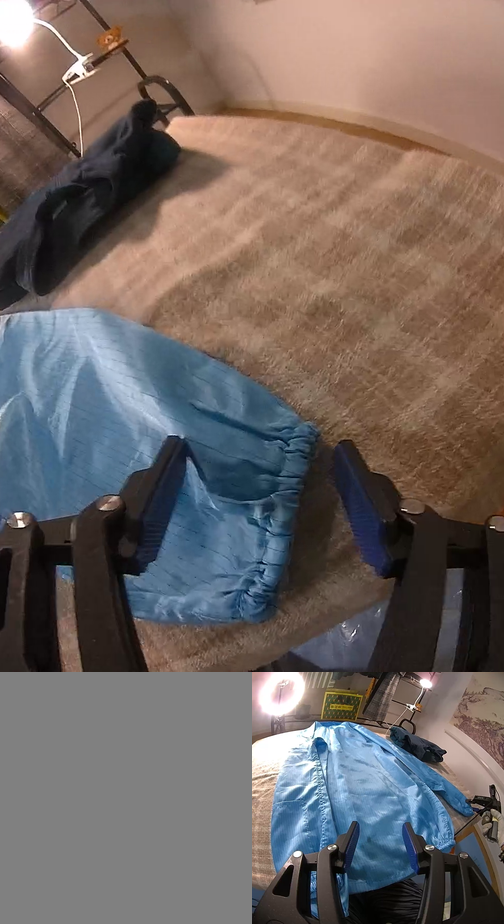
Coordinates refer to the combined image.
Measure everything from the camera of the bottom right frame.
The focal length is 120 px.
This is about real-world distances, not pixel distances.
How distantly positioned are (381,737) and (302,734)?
38.6 centimetres

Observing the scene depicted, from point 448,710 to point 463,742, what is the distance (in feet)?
1.596

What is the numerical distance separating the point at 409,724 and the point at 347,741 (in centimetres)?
122.5

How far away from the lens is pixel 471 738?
0.841m

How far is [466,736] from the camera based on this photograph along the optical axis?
88.4 cm

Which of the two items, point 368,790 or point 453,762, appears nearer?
point 368,790

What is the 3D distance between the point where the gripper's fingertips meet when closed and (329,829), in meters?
0.108

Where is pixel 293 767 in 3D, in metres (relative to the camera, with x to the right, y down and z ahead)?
(-0.234, -0.083, 0.265)

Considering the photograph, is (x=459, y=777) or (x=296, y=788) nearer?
(x=296, y=788)

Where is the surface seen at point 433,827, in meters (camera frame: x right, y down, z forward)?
(0.150, 0.082, 0.295)

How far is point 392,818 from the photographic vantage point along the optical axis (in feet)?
0.902

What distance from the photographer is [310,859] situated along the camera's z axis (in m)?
0.066

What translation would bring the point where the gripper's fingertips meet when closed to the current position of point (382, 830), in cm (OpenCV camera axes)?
(0.8, 3.7, 11.5)

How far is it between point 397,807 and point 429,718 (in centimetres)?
169.5

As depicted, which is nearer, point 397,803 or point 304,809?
point 304,809

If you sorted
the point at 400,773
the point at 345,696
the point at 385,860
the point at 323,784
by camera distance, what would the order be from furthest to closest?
the point at 345,696, the point at 400,773, the point at 323,784, the point at 385,860

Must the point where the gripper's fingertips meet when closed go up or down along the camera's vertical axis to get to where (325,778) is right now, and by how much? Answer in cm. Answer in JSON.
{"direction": "up", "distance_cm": 7.9}

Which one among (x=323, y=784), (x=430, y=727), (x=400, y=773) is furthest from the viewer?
(x=430, y=727)

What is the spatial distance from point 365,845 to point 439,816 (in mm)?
230

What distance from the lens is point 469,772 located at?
3.161 feet

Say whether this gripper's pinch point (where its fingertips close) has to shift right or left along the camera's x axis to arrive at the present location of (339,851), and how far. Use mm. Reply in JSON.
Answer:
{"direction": "left", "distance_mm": 29}

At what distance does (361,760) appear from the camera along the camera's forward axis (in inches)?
15.15

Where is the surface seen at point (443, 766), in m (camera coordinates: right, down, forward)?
(0.418, -0.198, 0.668)

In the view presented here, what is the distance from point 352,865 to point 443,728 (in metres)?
1.634

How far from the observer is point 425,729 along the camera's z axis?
1447mm

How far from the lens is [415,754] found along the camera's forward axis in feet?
1.879

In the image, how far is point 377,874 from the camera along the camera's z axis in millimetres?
181
